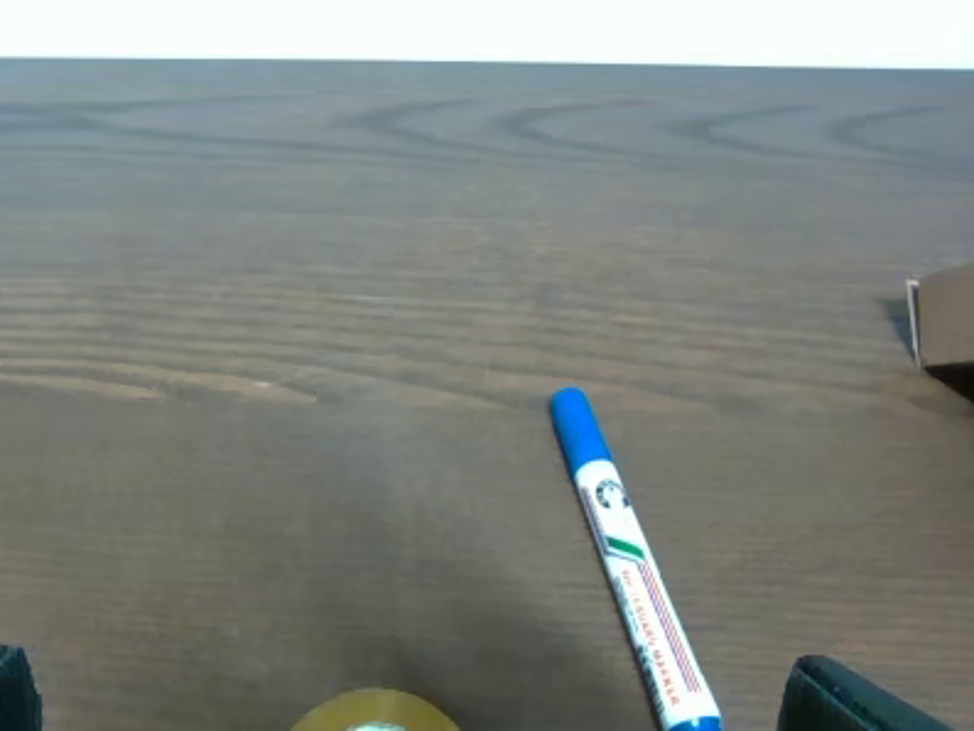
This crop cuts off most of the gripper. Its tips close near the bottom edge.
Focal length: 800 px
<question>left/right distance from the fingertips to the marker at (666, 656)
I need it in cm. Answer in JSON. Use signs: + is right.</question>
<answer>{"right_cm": 7.8}</answer>
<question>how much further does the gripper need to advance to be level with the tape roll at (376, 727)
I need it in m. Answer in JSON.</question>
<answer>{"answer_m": 0.086}</answer>
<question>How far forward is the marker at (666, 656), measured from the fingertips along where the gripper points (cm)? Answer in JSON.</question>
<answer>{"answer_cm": 10.8}</answer>
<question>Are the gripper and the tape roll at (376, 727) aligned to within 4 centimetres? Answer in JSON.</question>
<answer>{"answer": false}</answer>
